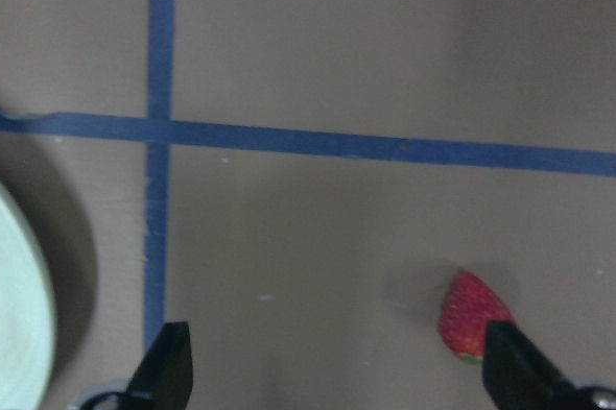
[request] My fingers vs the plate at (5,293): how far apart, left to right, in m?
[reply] With respect to the gripper tips, the lateral displacement of the plate is 0.14 m left.
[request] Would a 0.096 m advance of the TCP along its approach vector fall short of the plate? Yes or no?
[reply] no
